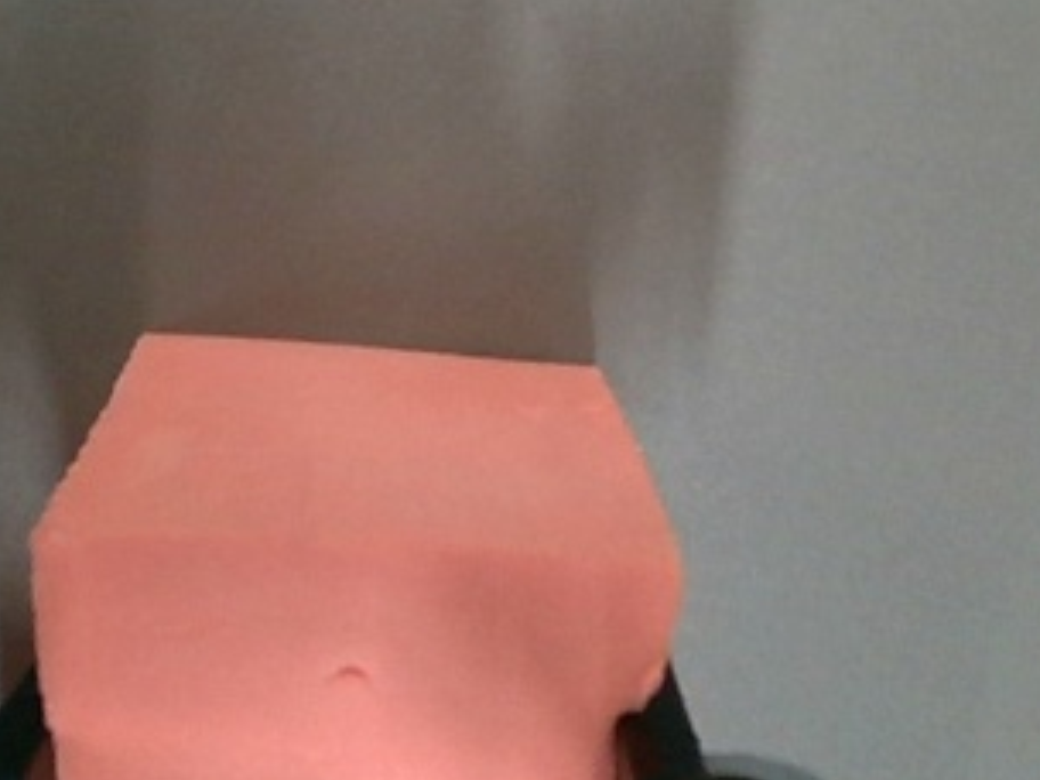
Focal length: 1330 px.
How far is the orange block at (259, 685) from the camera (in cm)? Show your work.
Actual size ~ 5.9 cm
Edges: (42, 685), (655, 685)
Size in the image = 655 - 42 = 613 px
Depth = focal length * actual size / size in the image = 1330 * 5.9 / 613 = 12.8 cm
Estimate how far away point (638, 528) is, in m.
0.13
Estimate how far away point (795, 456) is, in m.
0.19
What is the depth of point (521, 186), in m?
0.17
